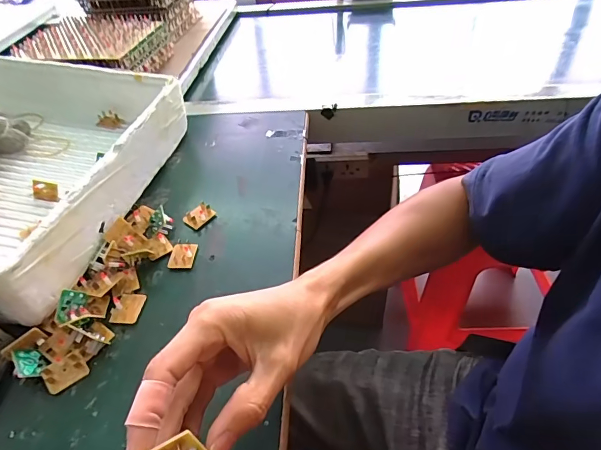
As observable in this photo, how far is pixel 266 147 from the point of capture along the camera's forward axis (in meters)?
0.524

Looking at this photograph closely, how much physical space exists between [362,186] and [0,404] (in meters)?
0.736

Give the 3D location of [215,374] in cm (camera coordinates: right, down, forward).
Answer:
(-5.5, 9.8, 26.1)

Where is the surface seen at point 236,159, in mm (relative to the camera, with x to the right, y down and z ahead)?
(-81, -84, 511)

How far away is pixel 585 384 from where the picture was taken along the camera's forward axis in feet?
0.836

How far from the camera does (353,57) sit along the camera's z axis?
1.085 metres

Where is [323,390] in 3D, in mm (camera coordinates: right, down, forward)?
(30, 214, 512)

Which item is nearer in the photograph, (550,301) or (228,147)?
(550,301)

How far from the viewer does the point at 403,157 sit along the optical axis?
875 mm

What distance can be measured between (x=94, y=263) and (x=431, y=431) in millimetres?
412

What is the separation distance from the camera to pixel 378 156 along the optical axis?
34.52 inches

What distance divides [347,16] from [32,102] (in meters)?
0.663

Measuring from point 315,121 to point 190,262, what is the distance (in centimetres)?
29.5

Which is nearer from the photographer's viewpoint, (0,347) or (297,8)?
(0,347)

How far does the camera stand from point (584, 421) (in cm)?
25.7

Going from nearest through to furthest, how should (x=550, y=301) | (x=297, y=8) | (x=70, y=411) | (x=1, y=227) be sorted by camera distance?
1. (x=70, y=411)
2. (x=550, y=301)
3. (x=1, y=227)
4. (x=297, y=8)

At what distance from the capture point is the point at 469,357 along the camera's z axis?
1.654ft

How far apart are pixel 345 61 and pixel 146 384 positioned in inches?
41.93

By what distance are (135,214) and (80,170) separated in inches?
4.06

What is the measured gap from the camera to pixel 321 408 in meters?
0.513

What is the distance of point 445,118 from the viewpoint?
0.573m

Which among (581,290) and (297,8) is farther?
(297,8)

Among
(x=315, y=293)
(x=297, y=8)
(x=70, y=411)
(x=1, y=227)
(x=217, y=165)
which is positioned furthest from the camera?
(x=297, y=8)
